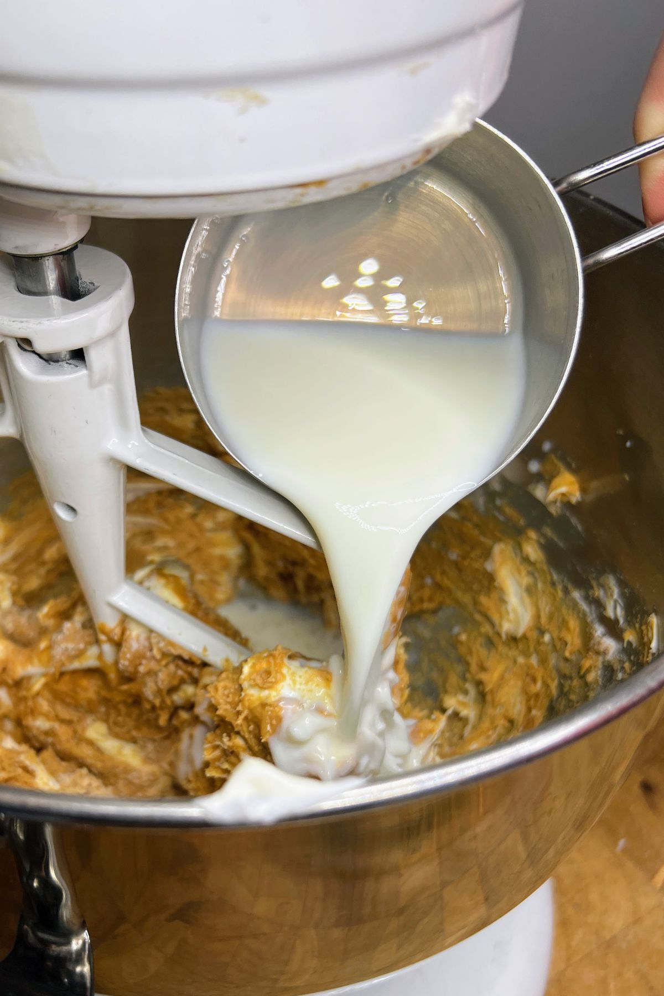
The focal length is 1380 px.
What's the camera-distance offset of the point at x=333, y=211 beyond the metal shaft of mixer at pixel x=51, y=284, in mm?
63
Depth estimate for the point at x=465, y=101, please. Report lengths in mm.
248
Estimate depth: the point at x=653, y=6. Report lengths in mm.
429
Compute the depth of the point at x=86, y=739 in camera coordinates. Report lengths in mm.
433
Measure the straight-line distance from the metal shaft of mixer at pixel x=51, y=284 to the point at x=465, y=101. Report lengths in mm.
101
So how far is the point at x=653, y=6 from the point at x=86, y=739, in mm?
290
